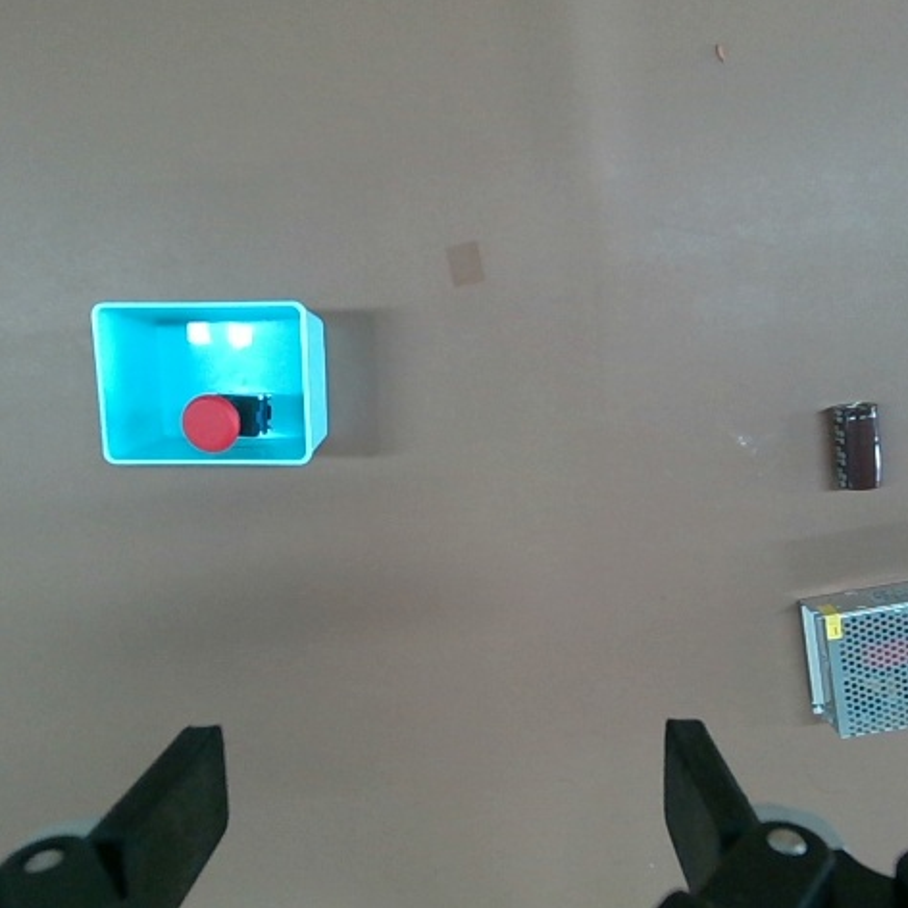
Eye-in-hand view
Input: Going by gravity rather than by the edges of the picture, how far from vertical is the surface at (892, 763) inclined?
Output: 90 degrees
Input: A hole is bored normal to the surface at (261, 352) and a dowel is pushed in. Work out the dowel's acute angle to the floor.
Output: 90 degrees
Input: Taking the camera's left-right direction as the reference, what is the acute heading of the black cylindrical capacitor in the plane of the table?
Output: 84 degrees
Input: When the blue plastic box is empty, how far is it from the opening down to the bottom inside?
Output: 6.6cm
